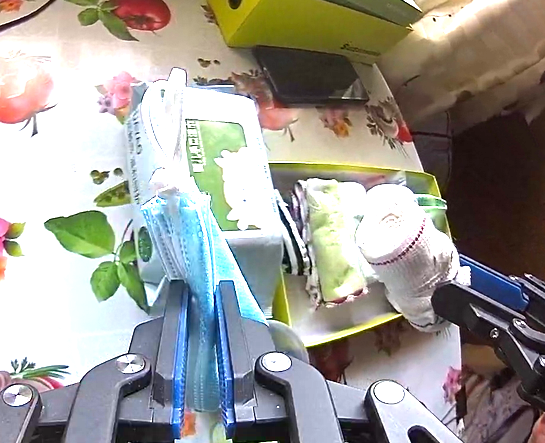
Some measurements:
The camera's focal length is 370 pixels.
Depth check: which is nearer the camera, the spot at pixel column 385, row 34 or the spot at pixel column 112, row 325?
spot at pixel column 112, row 325
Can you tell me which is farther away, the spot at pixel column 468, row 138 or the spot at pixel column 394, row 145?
spot at pixel column 468, row 138
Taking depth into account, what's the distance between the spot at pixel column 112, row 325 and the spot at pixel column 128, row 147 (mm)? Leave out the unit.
132
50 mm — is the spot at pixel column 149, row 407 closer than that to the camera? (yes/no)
no
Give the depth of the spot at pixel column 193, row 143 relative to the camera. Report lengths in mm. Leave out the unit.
230
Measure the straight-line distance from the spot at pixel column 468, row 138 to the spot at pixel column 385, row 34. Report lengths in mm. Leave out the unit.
682
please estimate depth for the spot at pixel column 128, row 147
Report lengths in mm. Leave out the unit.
252
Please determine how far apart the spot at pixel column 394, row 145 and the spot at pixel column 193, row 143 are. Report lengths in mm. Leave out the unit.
348
